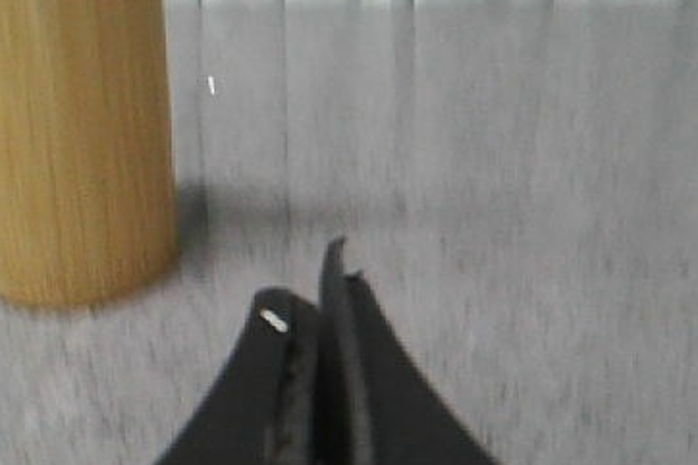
[INFO] forward distance from the fingertips along the approach axis to the cup located at (56, 22) (centimetres): 22
[INFO] side shift to align with the cup located at (56, 22) (centimetres): 9 to the left
